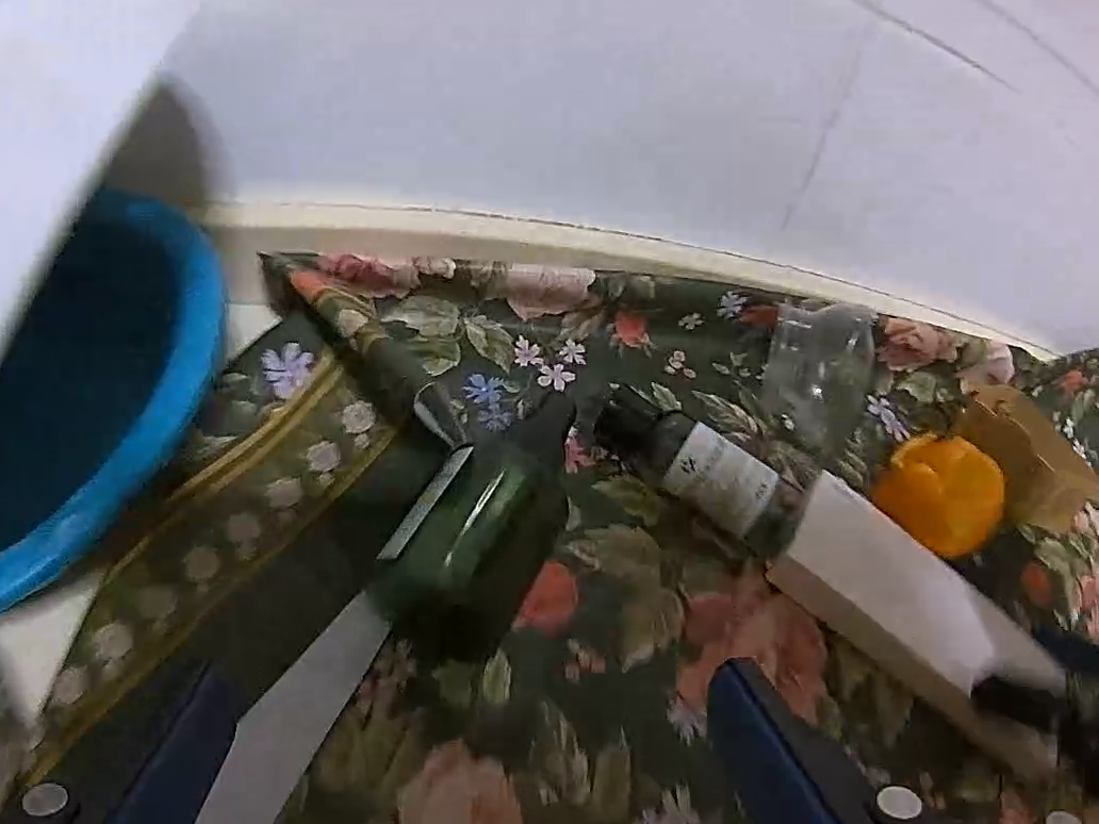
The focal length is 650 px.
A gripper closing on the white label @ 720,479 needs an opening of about 2.5 cm.
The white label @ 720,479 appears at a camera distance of 20.6 cm.
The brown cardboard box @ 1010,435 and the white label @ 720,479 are 17.1 cm apart.
